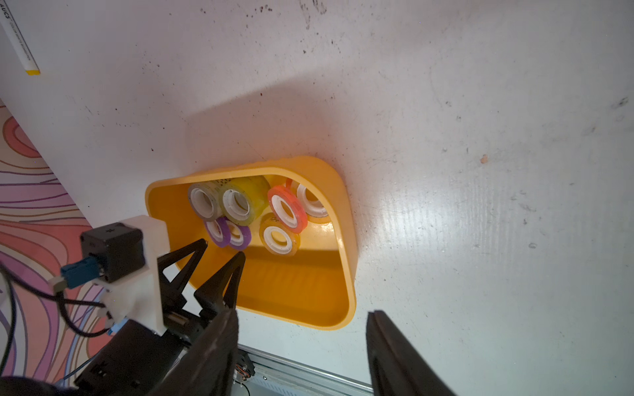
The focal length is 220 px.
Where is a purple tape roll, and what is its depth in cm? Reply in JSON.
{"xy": [219, 231], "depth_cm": 29.7}
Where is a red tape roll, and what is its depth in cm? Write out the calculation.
Pixel: (280, 195)
Opposite edges: (270, 189), (305, 227)
Size in the image = sqrt((305 - 270)^2 + (227 - 189)^2) = 52 px
True size ≈ 5.3 cm
Depth = focal length * true size / size in the image = 220 * 5.3 / 52 = 22.4 cm
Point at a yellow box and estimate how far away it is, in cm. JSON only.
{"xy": [298, 289], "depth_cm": 26.9}
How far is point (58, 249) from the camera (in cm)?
54.5
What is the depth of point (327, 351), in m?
0.36
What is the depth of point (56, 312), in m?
0.54
